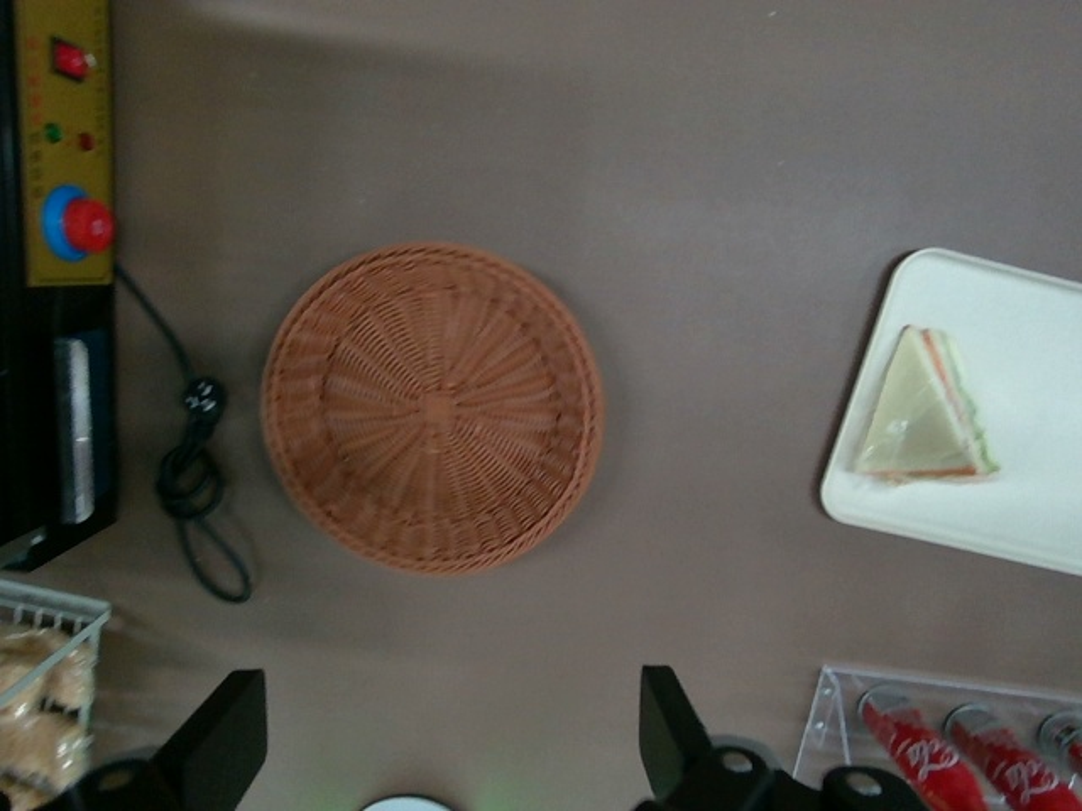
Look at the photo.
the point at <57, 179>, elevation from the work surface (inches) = 3.1
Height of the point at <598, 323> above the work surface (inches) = 0.0
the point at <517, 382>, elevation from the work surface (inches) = 0.6
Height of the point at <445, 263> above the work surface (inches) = 1.7
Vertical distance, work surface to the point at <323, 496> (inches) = 1.6
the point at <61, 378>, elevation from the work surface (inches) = 3.6
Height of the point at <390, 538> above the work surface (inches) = 1.5
